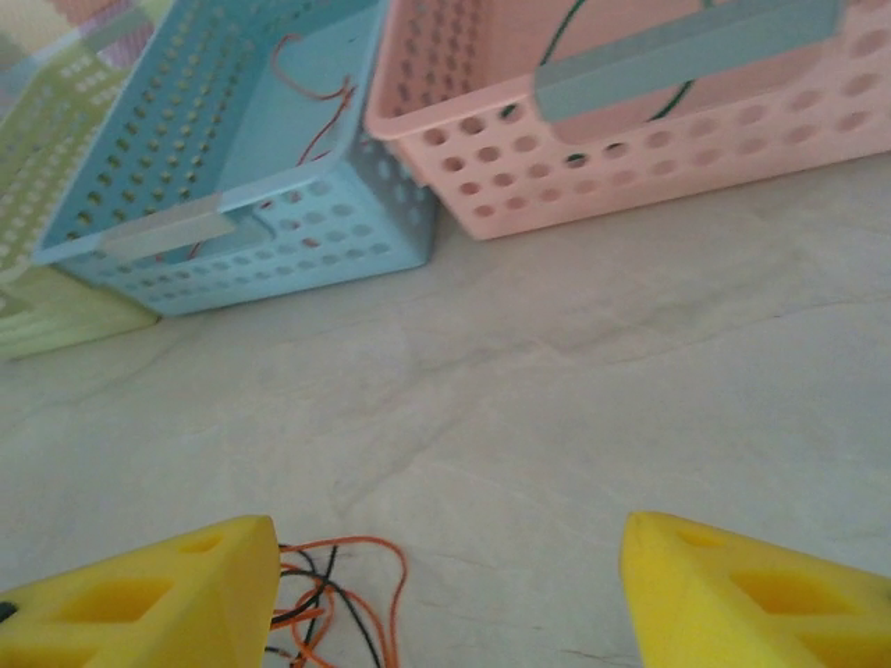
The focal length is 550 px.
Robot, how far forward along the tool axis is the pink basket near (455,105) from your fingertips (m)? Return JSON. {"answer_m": 0.128}
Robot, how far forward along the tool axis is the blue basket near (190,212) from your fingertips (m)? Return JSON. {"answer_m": 0.163}
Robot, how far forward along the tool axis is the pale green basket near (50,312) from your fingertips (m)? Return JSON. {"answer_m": 0.250}
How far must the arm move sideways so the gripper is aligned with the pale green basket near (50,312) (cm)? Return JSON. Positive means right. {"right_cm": -25.2}
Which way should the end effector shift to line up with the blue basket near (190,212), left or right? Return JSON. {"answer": "left"}
